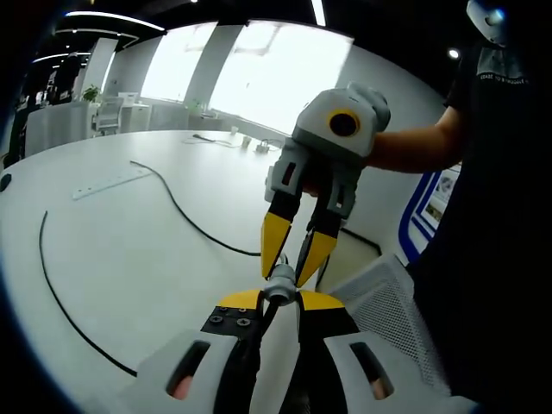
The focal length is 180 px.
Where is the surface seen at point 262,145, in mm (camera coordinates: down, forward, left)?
(-544, 1481, 139)

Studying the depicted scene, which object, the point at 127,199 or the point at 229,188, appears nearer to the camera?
the point at 127,199

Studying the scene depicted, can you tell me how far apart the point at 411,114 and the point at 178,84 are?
413.8 cm

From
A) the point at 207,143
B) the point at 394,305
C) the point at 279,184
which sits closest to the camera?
the point at 279,184

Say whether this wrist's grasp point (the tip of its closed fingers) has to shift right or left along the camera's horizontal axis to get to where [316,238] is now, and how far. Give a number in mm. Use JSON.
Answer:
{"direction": "right", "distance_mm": 28}

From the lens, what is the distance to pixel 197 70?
2.444 metres

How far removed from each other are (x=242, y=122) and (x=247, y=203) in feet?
7.945

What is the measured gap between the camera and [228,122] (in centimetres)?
262.2

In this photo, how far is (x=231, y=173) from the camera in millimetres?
748

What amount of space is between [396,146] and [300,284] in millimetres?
276

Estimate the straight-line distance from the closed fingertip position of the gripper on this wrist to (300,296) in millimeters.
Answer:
14

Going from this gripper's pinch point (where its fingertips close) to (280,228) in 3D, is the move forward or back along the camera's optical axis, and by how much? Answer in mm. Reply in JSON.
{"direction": "forward", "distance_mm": 29}

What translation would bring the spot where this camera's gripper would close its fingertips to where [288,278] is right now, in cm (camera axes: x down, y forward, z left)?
(-0.8, 1.1, -0.3)

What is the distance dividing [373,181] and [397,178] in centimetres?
35.3

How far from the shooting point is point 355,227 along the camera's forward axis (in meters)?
2.480

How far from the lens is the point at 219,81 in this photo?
8.089 ft

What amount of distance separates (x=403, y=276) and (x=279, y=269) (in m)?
0.209

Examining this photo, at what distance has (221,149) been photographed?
1.049m

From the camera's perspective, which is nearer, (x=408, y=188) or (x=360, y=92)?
(x=360, y=92)

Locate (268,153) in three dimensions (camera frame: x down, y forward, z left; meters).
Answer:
(-0.476, 1.493, 0.087)

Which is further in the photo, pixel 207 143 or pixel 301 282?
pixel 207 143

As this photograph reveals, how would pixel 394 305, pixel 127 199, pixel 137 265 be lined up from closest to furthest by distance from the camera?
pixel 394 305 < pixel 137 265 < pixel 127 199

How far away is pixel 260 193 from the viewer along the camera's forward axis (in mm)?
676

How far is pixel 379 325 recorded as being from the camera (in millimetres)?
197

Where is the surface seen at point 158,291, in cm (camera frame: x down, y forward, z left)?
(12.4, 21.2, 18.3)

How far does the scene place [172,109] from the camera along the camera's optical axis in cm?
153.6

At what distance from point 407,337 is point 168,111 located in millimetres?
2281
